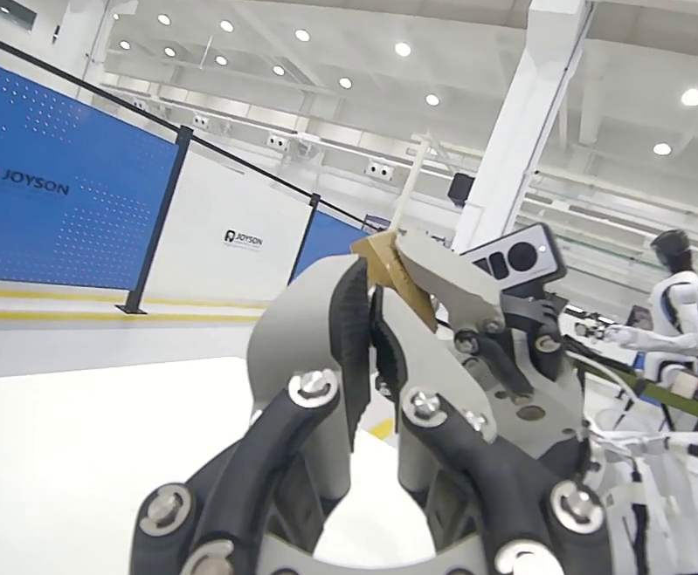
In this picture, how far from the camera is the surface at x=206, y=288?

3.16 metres

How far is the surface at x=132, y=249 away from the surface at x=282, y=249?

1.36 metres

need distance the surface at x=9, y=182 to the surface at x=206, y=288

1.41 metres

